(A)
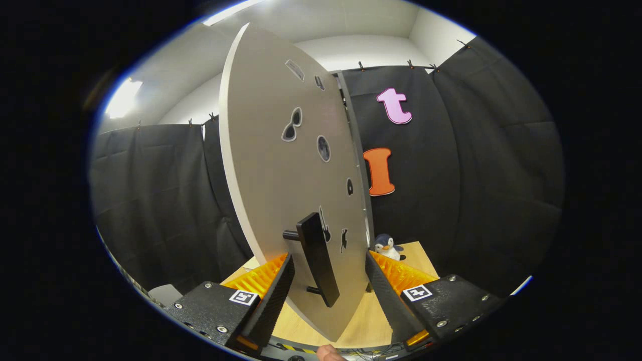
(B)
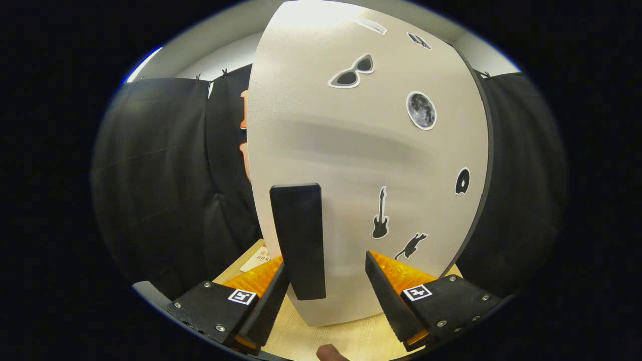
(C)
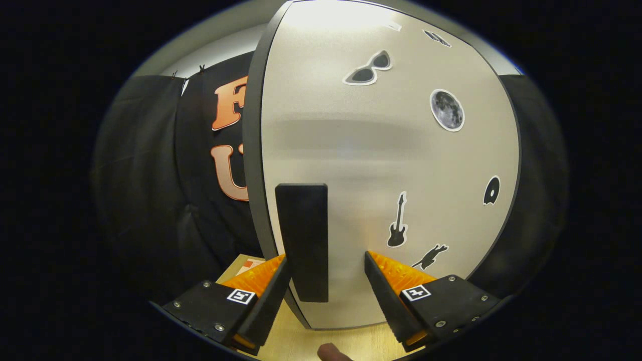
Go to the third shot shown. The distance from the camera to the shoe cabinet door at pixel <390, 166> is 12.3 cm.
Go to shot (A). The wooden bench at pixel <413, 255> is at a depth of 70.3 cm.
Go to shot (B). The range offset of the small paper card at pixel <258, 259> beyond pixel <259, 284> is 45.9 cm.
